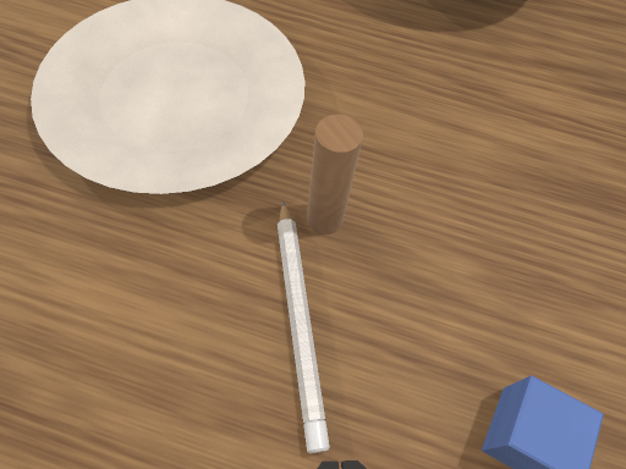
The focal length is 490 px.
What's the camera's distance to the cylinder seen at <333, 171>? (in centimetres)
It's 22.0 cm away.
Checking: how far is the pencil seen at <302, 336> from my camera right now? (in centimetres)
23.6 cm.
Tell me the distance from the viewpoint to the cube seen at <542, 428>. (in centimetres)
The depth is 20.1 cm.
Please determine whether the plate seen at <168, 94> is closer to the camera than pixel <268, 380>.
No
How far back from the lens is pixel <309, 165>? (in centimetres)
Roughly 29.4 cm.
